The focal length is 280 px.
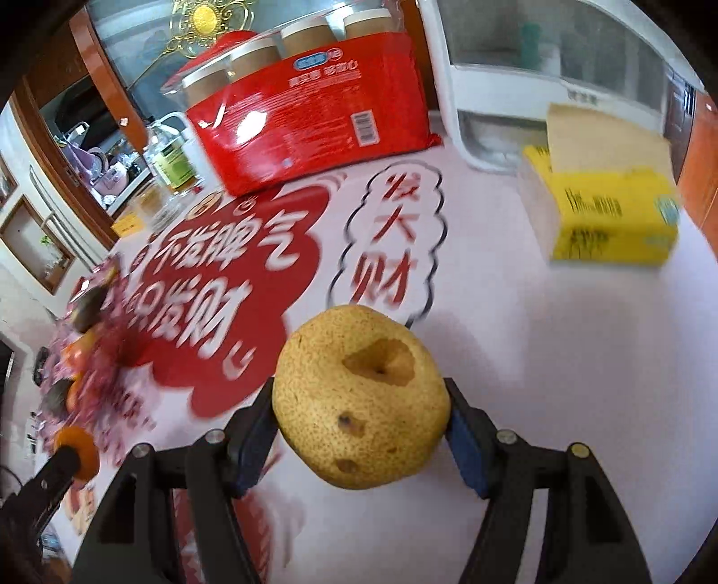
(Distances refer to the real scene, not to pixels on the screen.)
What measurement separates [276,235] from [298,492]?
227 millimetres

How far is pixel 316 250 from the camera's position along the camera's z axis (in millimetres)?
230

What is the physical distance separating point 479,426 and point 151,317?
336 mm

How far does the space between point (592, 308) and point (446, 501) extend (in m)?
0.152

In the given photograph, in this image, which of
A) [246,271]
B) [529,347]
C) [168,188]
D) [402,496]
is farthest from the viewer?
[168,188]

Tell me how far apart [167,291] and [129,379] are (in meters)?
0.115

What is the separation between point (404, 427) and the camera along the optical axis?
0.077 m

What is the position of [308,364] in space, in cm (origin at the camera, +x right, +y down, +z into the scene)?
(-1.7, 1.8, 8.6)

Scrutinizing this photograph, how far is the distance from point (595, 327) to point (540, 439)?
0.083 metres

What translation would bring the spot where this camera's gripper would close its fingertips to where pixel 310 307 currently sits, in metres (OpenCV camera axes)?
(-0.037, -0.038, 0.068)

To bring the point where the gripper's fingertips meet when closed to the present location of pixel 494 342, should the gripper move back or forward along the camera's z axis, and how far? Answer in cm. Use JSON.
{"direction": "forward", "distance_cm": 1.9}

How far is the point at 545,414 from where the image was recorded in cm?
11.7

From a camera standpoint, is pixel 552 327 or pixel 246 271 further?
pixel 246 271

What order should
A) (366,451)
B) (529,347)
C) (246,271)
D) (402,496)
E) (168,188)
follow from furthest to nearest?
(168,188) → (246,271) → (529,347) → (402,496) → (366,451)

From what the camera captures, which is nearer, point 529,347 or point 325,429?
point 325,429

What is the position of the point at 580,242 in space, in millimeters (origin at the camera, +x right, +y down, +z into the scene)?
(148, -45, 136)

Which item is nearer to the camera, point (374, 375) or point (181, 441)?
point (374, 375)

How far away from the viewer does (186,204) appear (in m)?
0.415

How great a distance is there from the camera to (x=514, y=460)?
6.0 cm

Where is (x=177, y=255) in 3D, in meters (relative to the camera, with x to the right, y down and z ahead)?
(-0.250, -0.073, 0.310)

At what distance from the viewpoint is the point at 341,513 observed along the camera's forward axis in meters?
0.117

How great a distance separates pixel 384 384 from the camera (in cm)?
8.4

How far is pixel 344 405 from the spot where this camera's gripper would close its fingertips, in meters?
0.054

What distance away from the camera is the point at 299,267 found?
22.4cm

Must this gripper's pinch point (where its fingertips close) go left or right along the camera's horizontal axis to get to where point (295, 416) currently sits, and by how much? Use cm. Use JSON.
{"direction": "left", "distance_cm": 2.1}

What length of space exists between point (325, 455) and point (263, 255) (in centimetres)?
21.5

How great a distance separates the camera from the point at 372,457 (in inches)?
2.86
